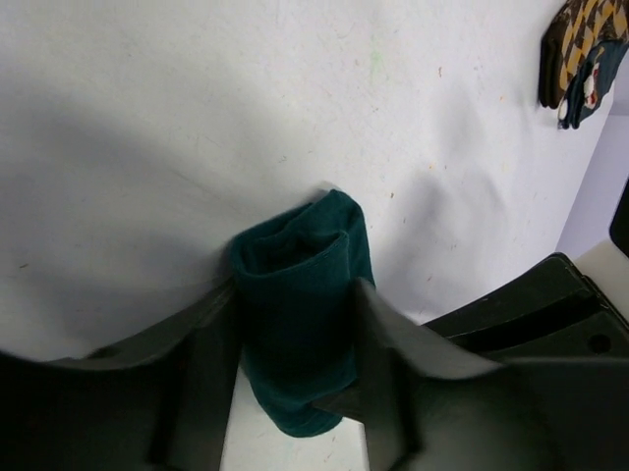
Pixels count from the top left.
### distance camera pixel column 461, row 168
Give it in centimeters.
27.8

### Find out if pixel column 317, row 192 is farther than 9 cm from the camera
Yes

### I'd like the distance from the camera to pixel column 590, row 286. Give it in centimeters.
16.1

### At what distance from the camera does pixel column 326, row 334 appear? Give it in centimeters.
13.8

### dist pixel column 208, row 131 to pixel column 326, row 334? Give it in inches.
3.1

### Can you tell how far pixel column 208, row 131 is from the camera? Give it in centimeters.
12.4

